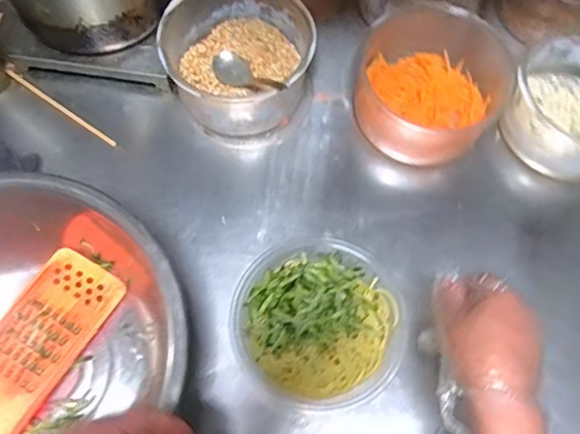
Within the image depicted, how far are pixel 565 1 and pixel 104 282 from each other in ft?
2.051

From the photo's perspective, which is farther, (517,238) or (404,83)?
(404,83)

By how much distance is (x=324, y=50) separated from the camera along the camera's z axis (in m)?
0.695

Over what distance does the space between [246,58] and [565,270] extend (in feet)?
1.506

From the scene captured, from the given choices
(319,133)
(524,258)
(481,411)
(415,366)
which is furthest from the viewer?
(319,133)

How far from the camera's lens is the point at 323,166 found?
0.649m

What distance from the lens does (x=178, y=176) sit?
0.655 meters

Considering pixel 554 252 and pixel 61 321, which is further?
pixel 554 252

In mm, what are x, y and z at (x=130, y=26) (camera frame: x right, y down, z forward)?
(-193, -229, 644)

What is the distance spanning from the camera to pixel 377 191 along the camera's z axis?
0.637 m

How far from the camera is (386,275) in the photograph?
1.962 feet

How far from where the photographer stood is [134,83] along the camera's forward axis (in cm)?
68.6

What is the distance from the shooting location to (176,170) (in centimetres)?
65.7

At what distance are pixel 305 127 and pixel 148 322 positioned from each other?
0.300m

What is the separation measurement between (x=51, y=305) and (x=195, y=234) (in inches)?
6.69

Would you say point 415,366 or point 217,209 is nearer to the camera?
point 415,366

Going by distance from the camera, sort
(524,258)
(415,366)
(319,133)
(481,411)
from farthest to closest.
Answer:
(319,133)
(524,258)
(415,366)
(481,411)

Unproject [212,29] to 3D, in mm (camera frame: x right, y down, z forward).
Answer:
(-100, -242, 686)

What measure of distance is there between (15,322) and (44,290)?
0.041 meters

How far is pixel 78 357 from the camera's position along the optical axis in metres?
0.547

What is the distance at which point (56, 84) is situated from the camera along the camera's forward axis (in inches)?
27.26

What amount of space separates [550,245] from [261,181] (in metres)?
0.345

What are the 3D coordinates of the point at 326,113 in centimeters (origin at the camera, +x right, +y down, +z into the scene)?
(4.6, -13.1, 67.5)
